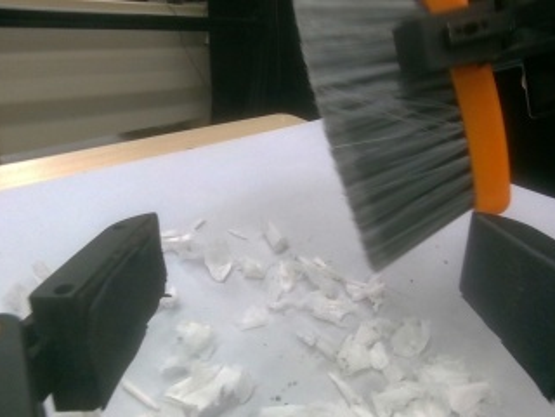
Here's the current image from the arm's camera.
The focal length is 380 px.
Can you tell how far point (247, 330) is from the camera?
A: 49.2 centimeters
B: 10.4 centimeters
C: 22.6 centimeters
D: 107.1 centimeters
C
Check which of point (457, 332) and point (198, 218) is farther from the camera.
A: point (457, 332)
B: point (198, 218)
B
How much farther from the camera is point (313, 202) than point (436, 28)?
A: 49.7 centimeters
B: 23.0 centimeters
B
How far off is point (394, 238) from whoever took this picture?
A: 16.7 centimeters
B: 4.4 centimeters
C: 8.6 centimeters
A
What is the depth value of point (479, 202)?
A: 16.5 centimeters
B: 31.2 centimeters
A
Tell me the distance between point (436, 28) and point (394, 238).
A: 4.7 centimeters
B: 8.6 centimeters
B
